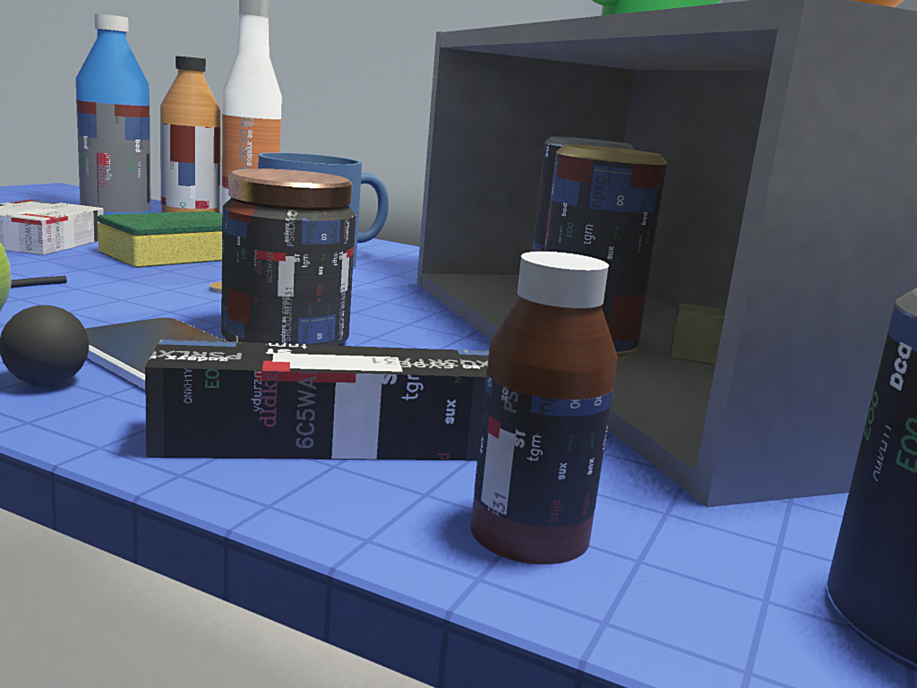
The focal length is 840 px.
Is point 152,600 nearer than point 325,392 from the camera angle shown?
No

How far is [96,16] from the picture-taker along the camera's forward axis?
0.80 meters

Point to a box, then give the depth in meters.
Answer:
(47, 226), 0.687 meters

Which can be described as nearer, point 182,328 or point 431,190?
point 182,328

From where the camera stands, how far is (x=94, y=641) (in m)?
1.57

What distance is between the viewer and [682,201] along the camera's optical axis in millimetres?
654

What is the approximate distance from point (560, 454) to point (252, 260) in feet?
0.83

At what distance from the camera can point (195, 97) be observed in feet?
2.86

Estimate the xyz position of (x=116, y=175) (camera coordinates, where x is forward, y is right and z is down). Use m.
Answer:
(0.820, -0.333, -0.164)

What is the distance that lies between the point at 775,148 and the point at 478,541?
0.18m

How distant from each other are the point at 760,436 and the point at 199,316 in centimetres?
36.8

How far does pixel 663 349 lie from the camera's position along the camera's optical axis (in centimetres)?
54.4

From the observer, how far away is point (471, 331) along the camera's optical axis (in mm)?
587

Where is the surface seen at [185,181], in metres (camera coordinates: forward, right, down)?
(0.887, -0.287, -0.171)

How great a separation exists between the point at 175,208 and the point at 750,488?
0.71 m

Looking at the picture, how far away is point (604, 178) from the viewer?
479 millimetres

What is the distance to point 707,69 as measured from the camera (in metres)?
0.61

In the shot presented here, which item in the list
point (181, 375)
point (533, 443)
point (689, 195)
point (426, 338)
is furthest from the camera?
point (689, 195)
